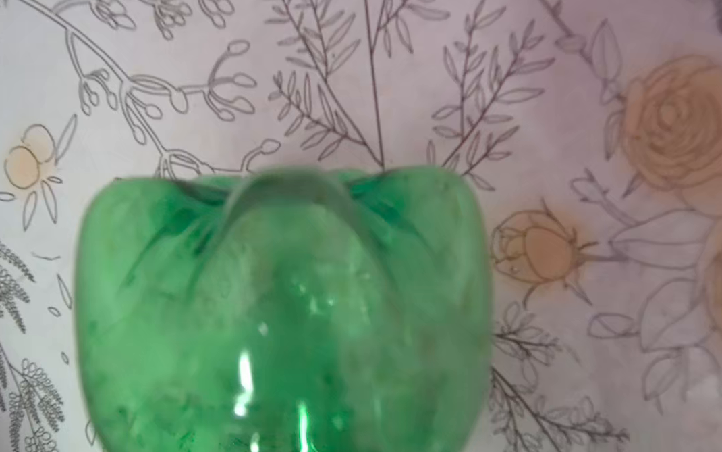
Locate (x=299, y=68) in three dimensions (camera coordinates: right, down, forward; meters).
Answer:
(-0.016, -0.036, 0.112)

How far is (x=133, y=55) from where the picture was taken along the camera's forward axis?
11.3 cm

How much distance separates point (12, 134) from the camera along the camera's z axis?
11.5 cm

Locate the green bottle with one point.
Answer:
(282, 334)

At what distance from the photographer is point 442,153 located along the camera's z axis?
11.3 cm

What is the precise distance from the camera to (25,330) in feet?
0.387

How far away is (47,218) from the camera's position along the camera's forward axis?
11.6cm

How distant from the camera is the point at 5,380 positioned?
0.119m

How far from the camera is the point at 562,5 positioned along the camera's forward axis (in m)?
0.110

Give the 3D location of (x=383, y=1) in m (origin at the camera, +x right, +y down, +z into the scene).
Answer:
(0.004, -0.049, 0.111)

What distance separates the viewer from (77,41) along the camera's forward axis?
113 millimetres

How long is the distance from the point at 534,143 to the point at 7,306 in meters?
0.146

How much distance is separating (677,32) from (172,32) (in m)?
0.117

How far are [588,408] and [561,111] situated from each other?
2.63 inches

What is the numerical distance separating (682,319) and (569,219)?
0.111ft
